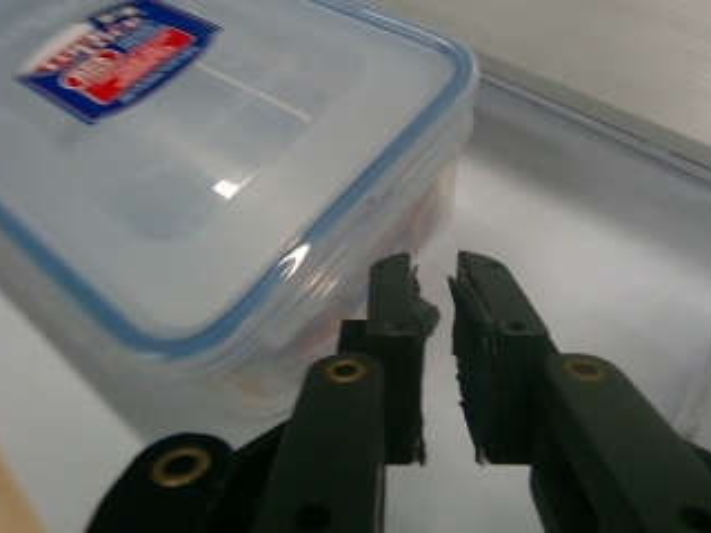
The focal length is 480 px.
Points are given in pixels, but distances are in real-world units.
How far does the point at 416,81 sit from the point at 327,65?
0.090 ft

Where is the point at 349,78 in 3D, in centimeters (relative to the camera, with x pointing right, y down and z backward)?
(-0.1, -5.4, -13.9)

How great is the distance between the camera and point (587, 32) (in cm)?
21.4

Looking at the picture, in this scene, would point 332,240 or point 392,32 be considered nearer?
point 332,240

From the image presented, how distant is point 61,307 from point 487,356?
0.102 m

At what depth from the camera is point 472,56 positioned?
0.450ft

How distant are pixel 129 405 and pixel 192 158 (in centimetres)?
9.4

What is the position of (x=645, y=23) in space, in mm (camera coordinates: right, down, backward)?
(133, -112, -211)

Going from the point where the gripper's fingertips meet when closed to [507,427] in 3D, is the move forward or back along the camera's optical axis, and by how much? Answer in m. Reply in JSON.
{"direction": "back", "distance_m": 0.037}

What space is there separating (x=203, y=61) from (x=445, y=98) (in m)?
0.076

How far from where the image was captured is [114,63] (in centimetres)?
15.6

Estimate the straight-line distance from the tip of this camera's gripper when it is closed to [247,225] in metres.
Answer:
0.047

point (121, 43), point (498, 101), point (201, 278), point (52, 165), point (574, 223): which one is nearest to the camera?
point (201, 278)

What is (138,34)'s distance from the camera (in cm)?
16.2

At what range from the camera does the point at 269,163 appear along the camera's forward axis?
12.7 centimetres

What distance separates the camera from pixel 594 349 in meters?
0.156

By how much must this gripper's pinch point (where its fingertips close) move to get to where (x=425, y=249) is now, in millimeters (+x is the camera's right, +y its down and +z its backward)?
(10, -13, -75)

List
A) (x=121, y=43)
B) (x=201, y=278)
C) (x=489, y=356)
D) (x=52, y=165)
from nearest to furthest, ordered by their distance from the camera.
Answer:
(x=489, y=356) < (x=201, y=278) < (x=52, y=165) < (x=121, y=43)

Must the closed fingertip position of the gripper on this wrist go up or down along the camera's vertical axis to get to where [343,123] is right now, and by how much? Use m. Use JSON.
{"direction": "up", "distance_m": 0.045}

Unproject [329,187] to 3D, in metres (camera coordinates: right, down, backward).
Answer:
(-0.006, -0.020, -0.121)

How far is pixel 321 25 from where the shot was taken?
0.153m

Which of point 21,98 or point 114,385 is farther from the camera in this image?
point 114,385

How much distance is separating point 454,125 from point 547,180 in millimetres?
83

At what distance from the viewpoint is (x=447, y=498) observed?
14.2cm

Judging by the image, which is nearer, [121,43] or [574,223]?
[121,43]

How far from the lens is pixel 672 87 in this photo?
189 millimetres

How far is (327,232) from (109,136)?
73 mm
